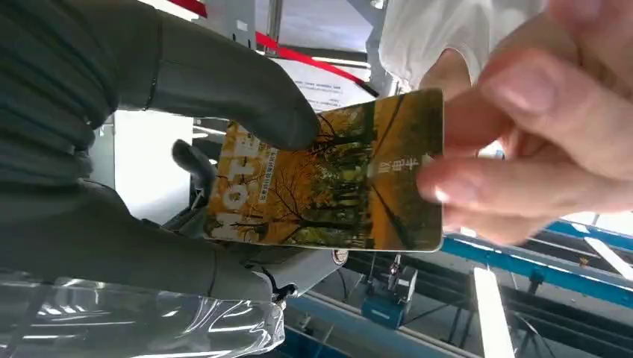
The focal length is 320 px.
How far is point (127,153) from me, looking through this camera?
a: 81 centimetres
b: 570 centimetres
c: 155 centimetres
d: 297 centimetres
d
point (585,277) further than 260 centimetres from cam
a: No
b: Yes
b
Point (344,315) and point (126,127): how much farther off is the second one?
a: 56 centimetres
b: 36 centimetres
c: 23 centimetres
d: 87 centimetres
a
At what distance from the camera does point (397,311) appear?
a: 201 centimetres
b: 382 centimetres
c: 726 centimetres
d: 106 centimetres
a
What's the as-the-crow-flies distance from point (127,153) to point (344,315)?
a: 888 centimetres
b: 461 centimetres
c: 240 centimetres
c
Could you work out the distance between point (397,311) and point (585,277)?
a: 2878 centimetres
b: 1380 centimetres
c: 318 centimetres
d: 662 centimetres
c
